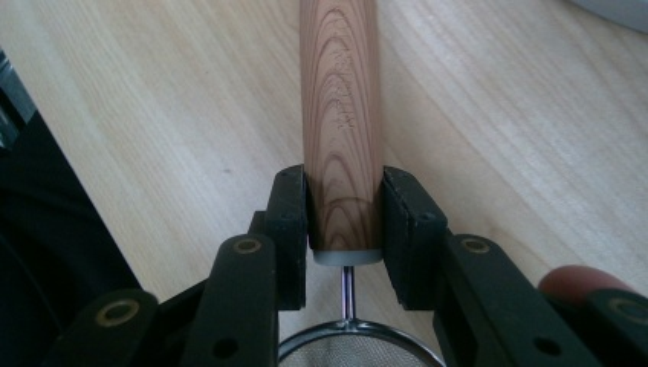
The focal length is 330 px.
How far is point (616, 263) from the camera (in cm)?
9.4
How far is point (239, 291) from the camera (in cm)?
6.0
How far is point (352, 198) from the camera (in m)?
0.089
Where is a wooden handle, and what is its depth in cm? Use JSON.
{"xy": [341, 92], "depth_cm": 8.8}
